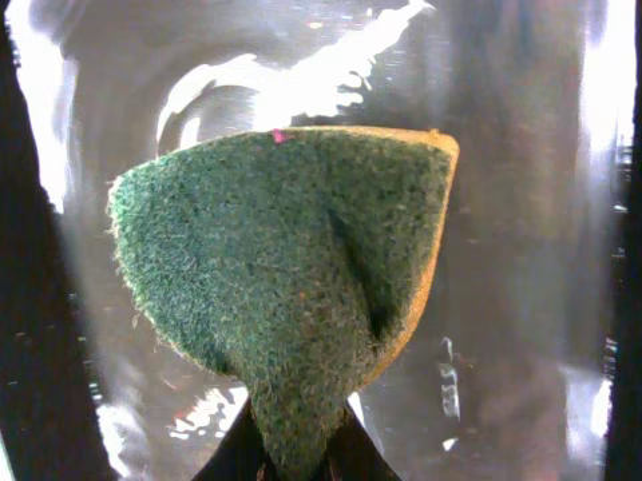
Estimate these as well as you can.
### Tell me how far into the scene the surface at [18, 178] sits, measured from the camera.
Around 4.9 inches

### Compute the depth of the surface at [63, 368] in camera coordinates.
Around 5.5 inches

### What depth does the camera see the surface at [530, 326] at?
Around 5.5 inches

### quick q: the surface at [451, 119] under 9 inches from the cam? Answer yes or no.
Yes

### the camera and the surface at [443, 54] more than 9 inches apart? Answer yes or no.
No

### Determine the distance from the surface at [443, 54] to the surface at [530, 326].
Around 3.4 inches

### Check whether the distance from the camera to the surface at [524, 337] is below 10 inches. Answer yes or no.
Yes

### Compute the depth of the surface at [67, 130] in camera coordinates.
Around 5.1 inches

